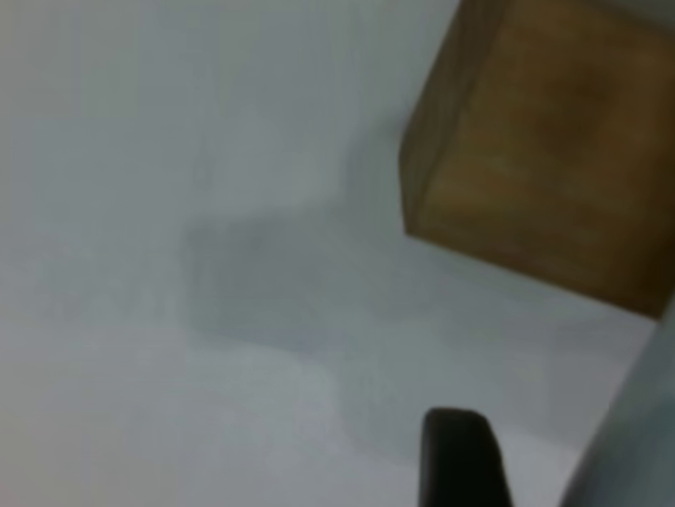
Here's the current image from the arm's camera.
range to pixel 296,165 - 15.8 cm
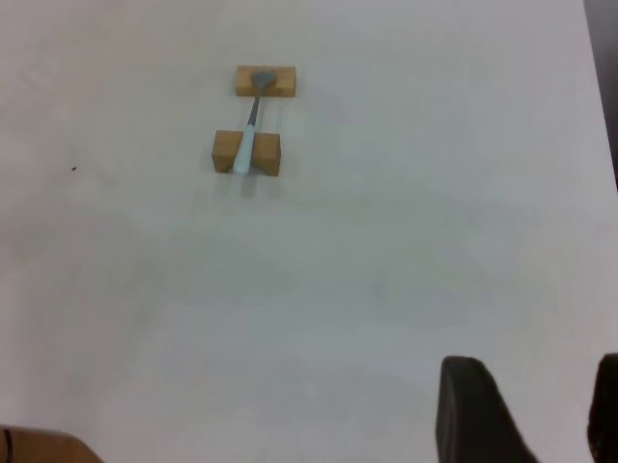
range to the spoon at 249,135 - 55.2 cm
